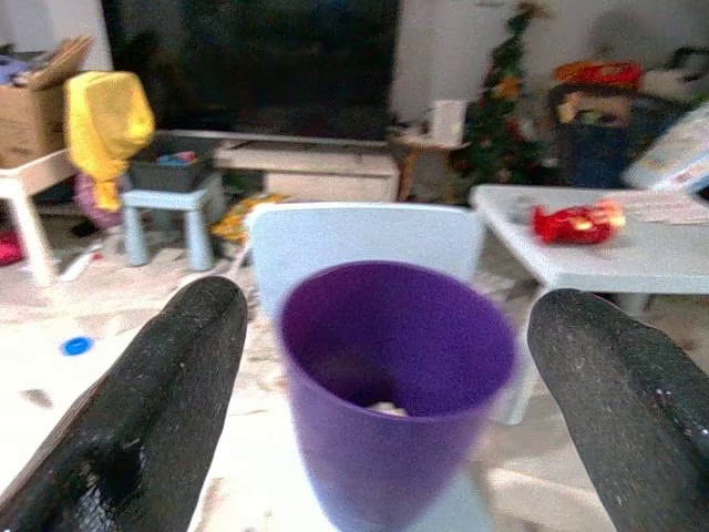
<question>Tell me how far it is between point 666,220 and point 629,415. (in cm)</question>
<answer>Straight line: 129.8 centimeters.</answer>
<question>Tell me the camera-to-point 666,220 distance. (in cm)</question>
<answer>Approximately 112.5 centimeters.</answer>
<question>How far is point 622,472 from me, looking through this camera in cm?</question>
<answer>I'd say 6.9 centimeters.</answer>
